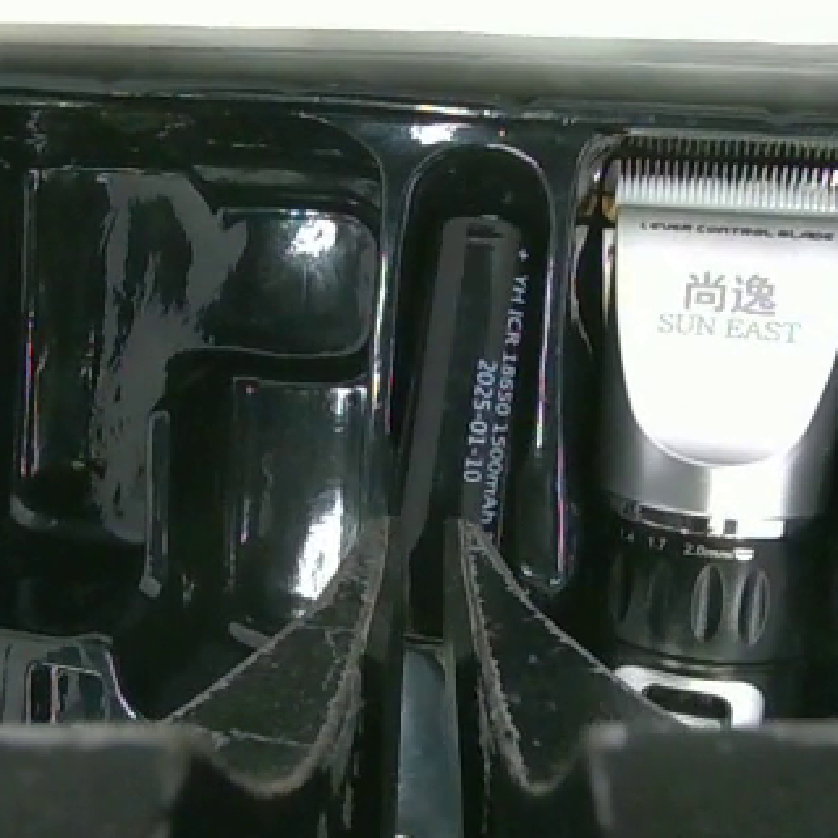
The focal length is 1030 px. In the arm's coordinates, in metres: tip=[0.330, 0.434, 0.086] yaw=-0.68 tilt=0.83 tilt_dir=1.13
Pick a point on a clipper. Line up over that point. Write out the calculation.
Clipper: pixel (737, 247)
Where the gripper would land: (452, 522)
Gap right in the picture ≈ 0.044 m
Gap up in the picture ≈ 0.044 m
Picture right, in the arm's axes = (cos(yaw), sin(yaw)) = (cos(-0.68), sin(-0.68)) = (0.778, -0.629)
Picture up, in the arm's axes = (-sin(yaw), cos(yaw)) = (0.629, 0.778)
Move = gap right × picture right + gap up × picture up = 0.044 × (0.778, -0.629) + 0.044 × (0.629, 0.778) = (0.062, 0.007) m
Goal = tip + move = (0.330, 0.434) + (0.062, 0.007) = (0.392, 0.441) m
Distance to move = √(0.062² + 0.007²) = 0.062 m
Lined up already (within 0.02 m)? 0.062 ≥ 0.02, so no
